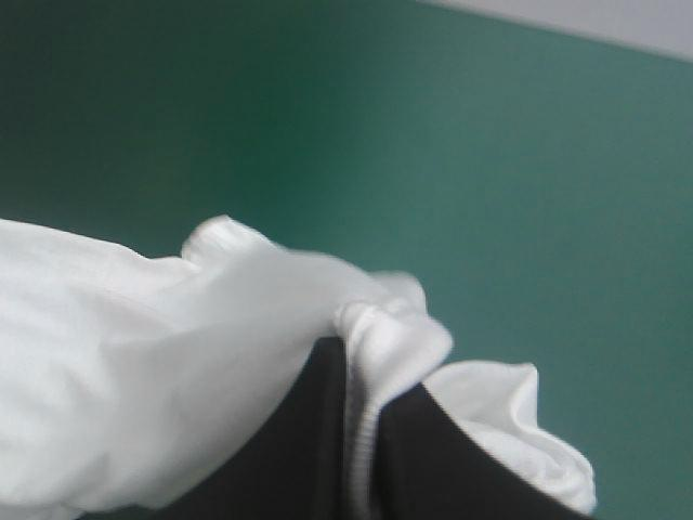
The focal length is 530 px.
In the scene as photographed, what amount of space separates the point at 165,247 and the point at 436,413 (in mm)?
445

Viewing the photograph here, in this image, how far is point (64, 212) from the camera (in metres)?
0.507

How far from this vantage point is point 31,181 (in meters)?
0.522

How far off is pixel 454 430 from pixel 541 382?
39.9 centimetres

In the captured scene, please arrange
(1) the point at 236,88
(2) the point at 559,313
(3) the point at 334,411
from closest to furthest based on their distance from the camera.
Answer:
1. (3) the point at 334,411
2. (2) the point at 559,313
3. (1) the point at 236,88

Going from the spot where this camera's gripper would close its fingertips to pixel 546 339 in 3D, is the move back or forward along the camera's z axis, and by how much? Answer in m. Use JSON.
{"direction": "forward", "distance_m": 0.334}

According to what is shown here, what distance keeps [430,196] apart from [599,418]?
235mm

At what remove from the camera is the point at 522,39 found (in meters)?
0.597

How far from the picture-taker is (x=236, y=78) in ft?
1.887

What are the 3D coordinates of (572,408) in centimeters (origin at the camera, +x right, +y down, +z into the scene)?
(18.2, 14.0, 43.2)

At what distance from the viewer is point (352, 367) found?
104mm

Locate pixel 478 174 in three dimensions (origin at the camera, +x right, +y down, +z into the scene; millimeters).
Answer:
(130, -59, 524)

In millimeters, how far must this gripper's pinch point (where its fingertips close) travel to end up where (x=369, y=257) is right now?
367

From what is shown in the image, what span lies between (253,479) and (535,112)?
552 mm

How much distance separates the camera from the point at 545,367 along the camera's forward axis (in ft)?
1.464

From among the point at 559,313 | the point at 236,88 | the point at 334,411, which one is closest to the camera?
the point at 334,411

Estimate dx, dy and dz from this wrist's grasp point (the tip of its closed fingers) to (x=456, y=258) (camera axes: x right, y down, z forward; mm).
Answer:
(100, -11, 365)

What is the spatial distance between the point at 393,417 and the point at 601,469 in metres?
0.408

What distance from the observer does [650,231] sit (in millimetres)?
497

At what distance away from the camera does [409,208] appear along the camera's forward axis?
1.672ft

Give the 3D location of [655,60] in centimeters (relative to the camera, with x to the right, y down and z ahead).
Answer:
(33.4, -18.8, 58.2)

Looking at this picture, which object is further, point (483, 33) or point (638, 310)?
point (483, 33)

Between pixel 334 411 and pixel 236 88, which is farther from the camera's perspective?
pixel 236 88

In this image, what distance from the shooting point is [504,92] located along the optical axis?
0.566 m

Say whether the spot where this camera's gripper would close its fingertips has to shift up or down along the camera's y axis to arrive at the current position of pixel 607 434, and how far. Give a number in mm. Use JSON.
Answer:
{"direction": "down", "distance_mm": 125}

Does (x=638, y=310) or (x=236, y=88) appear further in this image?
(x=236, y=88)

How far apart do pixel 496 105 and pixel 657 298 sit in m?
0.239
